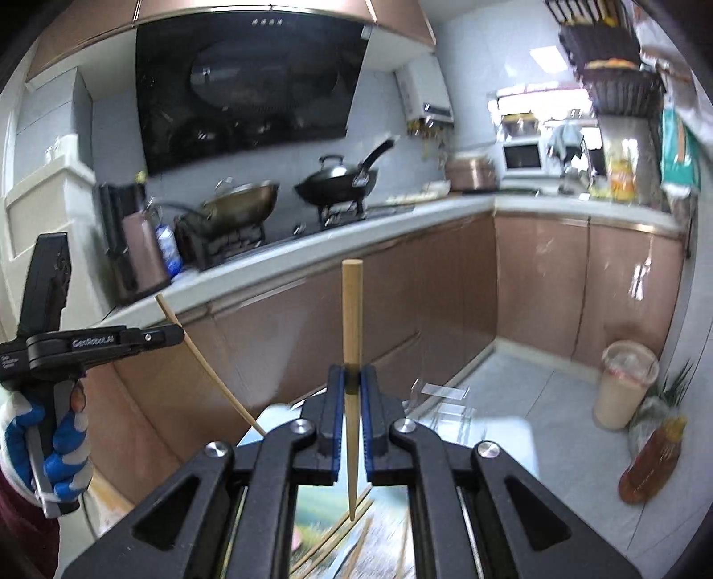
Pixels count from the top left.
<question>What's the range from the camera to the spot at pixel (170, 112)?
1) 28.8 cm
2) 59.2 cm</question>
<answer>2)</answer>
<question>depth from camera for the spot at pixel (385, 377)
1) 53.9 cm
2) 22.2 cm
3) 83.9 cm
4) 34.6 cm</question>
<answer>3)</answer>
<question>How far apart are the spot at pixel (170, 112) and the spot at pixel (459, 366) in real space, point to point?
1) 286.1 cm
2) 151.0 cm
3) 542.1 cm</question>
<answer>2)</answer>
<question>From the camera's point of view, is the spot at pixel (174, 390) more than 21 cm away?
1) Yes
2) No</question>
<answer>1)</answer>
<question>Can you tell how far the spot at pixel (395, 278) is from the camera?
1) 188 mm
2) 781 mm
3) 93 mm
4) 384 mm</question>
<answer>2)</answer>
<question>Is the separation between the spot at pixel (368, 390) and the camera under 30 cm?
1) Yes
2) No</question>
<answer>1)</answer>
